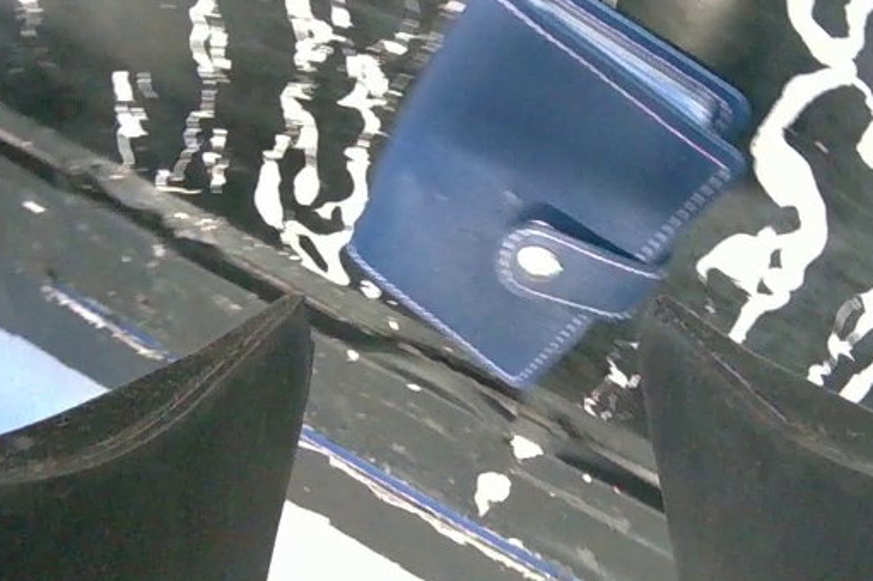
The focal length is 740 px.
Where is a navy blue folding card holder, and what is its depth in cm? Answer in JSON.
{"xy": [559, 156], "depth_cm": 18.6}
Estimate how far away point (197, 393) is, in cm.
9.3
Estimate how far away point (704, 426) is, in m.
0.105
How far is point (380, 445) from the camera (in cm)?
31.3
